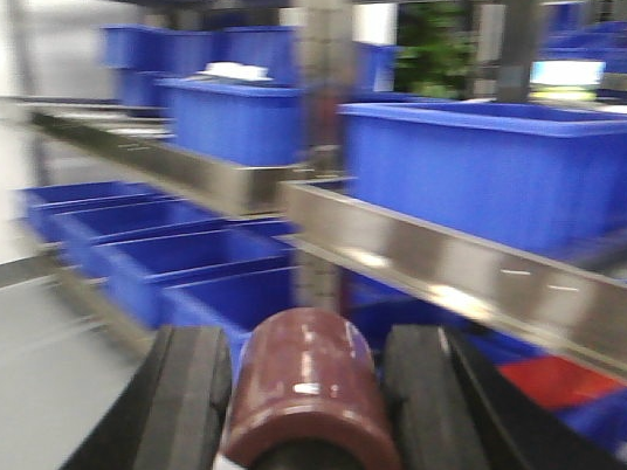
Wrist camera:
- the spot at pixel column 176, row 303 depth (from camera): 1.44 m
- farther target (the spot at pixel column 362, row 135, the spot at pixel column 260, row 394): The spot at pixel column 362, row 135
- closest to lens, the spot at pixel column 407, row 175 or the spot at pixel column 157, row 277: The spot at pixel column 407, row 175
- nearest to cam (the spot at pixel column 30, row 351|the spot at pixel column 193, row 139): The spot at pixel column 193, row 139
